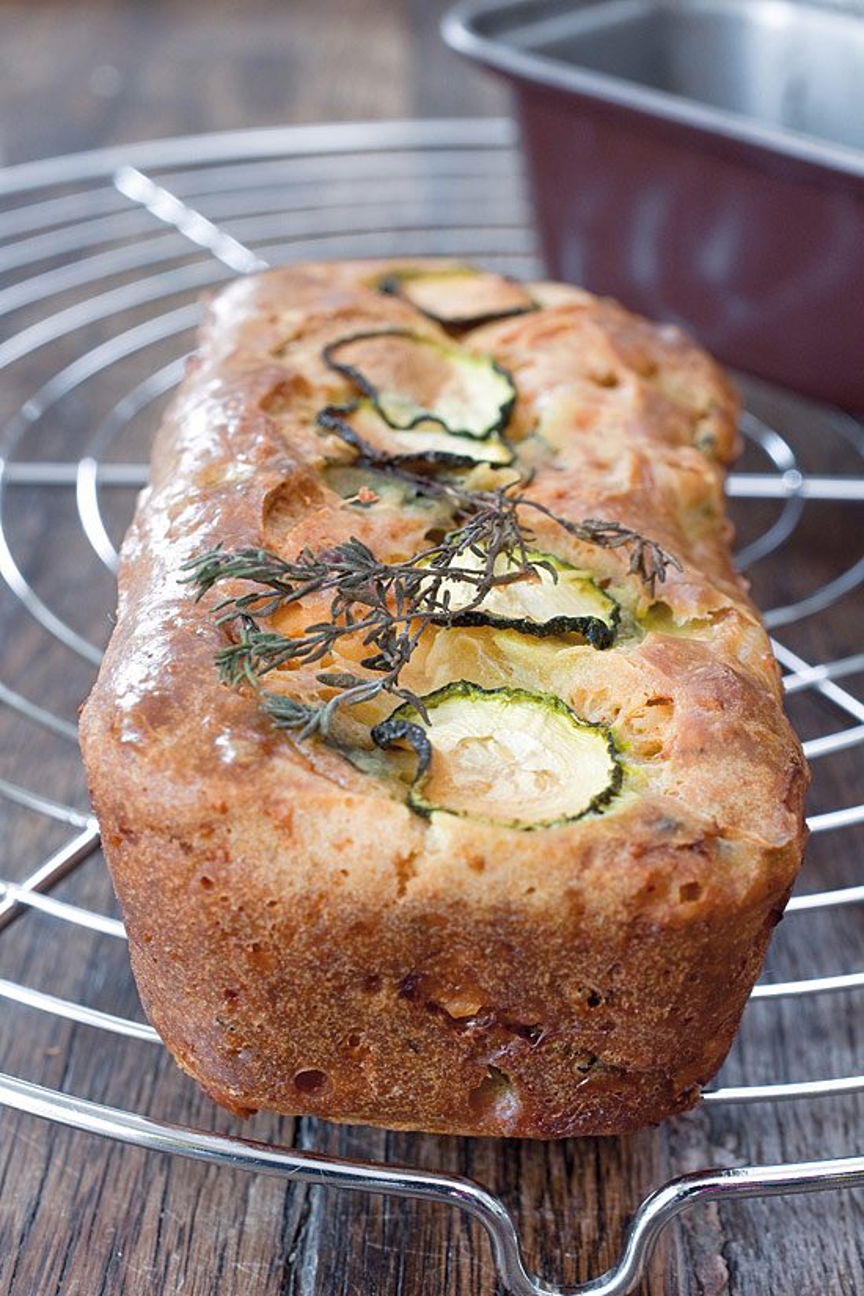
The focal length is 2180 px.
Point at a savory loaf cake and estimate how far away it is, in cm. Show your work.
Position in the image: (440, 713)
Opposite edges: (409, 267), (478, 1128)
Size in pixels = √((478 - 409)² + (1128 - 267)²) = 864 px
Real size ≈ 14.0 cm
Distance from the camera = focal length · real size / size in pixels = 2180 · 14.0 / 864 = 35.3 cm
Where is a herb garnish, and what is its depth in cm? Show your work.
Position in the image: (390, 585)
Opposite edges: (220, 669), (527, 481)
Size in pixels = √((527 - 220)² + (669 - 481)²) = 360 px
Real size ≈ 6.0 cm
Distance from the camera = focal length · real size / size in pixels = 2180 · 6.0 / 360 = 36.3 cm
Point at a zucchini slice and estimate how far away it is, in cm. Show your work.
Position in the image: (505, 756)
Opposite edges: (373, 731), (621, 778)
Size in pixels = √((621 - 373)² + (778 - 731)²) = 252 px
Real size ≈ 4.0 cm
Distance from the camera = focal length · real size / size in pixels = 2180 · 4.0 / 252 = 34.6 cm
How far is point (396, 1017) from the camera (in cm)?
34.2
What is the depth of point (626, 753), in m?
0.354
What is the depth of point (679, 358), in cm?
47.4
